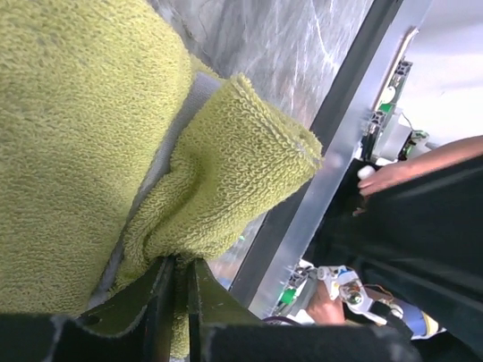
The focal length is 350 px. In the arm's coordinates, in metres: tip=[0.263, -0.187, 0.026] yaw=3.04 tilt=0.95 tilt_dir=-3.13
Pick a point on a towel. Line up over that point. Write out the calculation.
Towel: at (46, 105)
Spot straight below the gripper: (157, 243)
Offset right in the picture ≈ -0.032 m
Offset up in the picture ≈ 0.079 m
Picture right, in the arm's axes = (cos(yaw), sin(yaw)) = (cos(3.04), sin(3.04)) = (-0.995, 0.101)
Picture up, in the arm's axes = (-sin(yaw), cos(yaw)) = (-0.101, -0.995)
Move = offset right × picture right + offset up × picture up = -0.032 × (-0.995, 0.101) + 0.079 × (-0.101, -0.995) = (0.024, -0.082) m
New position = tip + move = (0.263, -0.187) + (0.024, -0.082) = (0.287, -0.269) m
Distance to move = √(0.024² + (-0.082)²) = 0.085 m
Lined up to begin with (within 0.02 m)? 0.085 ≥ 0.02, so no
